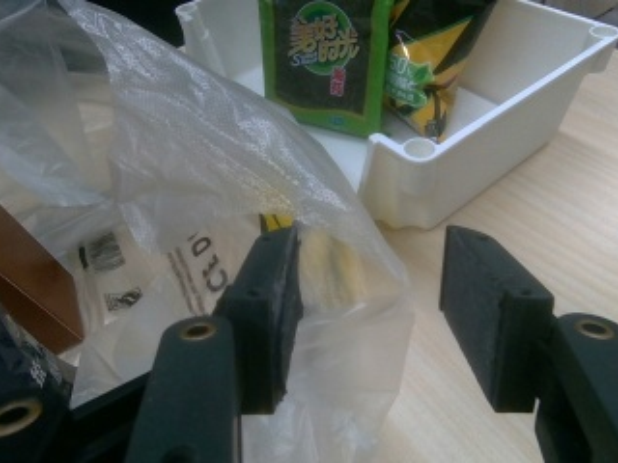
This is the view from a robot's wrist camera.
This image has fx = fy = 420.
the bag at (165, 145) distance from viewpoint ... 5.9 inches.
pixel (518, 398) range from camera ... 2.9 inches.
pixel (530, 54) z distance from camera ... 12.2 inches.
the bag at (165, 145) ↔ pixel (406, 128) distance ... 9.5 inches.
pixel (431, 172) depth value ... 8.3 inches.
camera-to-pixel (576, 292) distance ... 9.1 inches.
